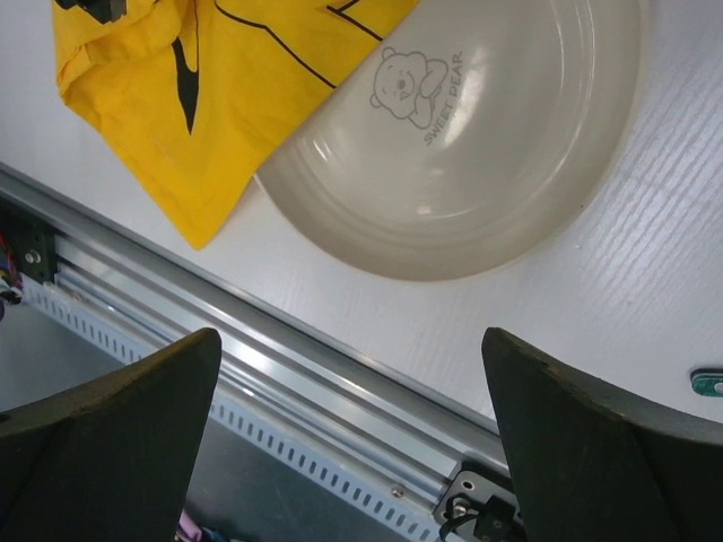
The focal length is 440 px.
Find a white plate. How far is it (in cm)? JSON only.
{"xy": [470, 138], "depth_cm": 22.5}
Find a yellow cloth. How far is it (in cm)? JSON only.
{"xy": [194, 87], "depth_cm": 27.7}
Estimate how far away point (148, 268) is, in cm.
37.5
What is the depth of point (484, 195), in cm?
23.4
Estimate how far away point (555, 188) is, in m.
0.218
